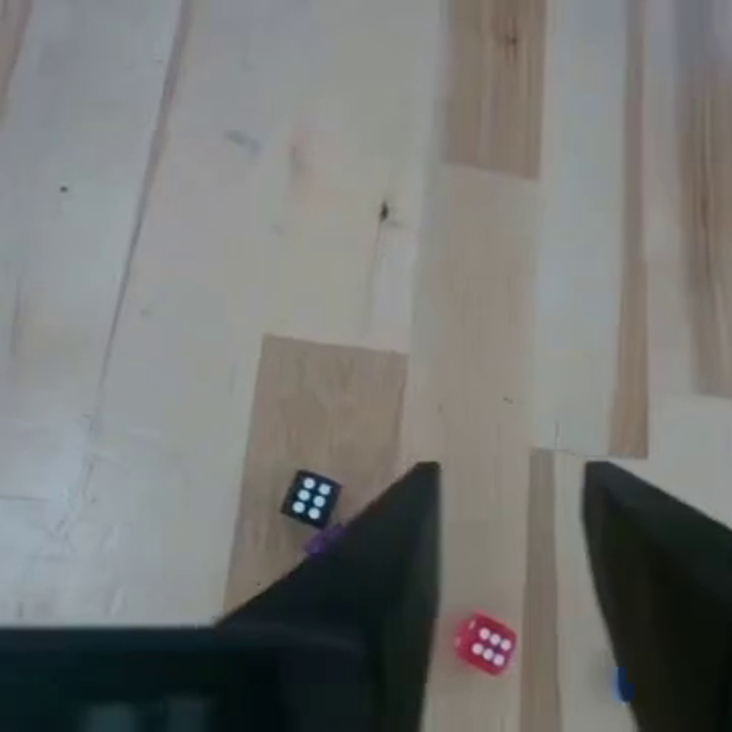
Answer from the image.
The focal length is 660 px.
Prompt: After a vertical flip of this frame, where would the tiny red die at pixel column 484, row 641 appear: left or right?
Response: right

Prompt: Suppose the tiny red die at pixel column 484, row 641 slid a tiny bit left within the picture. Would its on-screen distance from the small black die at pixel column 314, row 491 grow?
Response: no

